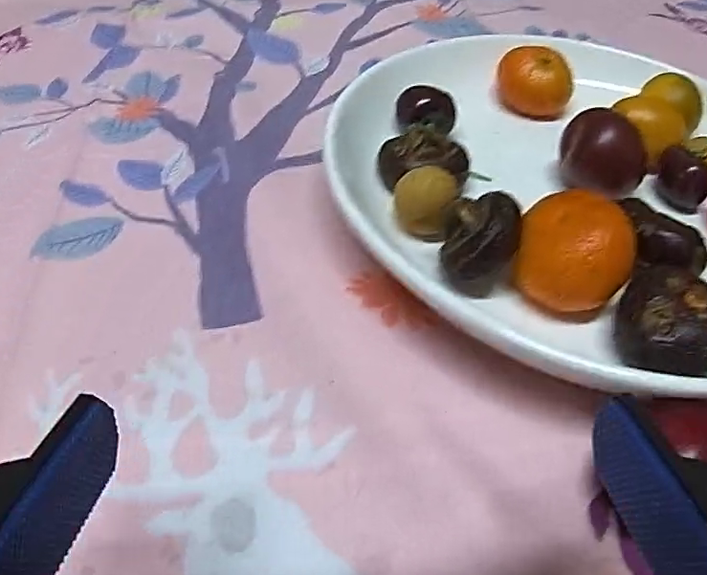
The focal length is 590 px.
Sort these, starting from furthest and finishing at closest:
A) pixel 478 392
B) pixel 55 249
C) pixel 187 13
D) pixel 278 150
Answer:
1. pixel 187 13
2. pixel 278 150
3. pixel 55 249
4. pixel 478 392

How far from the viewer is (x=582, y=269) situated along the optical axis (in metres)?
0.182

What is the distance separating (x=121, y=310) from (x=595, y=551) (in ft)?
0.591

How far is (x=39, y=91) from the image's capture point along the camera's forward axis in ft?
1.090

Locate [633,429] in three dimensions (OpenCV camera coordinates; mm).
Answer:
(51, 27, 97)

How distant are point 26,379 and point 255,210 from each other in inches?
4.62

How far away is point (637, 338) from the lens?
0.546 feet

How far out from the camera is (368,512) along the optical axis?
159 millimetres

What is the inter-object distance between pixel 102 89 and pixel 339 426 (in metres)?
0.272

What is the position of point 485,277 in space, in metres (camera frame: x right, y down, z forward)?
(0.047, -0.003, 0.208)

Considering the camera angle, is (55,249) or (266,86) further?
(266,86)

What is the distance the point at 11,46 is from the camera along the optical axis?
38.3cm

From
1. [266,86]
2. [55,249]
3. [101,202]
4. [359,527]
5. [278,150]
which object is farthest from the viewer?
[266,86]

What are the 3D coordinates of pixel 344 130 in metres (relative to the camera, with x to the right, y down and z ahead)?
(-0.004, -0.065, 0.240)

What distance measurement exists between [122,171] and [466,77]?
190mm

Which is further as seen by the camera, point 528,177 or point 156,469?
point 528,177

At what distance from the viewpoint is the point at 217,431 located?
0.578 ft

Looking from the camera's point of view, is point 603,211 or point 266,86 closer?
point 603,211

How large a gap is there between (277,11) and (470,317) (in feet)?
1.103

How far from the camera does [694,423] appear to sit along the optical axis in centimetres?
13.8

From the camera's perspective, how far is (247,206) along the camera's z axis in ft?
0.817

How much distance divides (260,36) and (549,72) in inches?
7.86

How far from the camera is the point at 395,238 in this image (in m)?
0.214
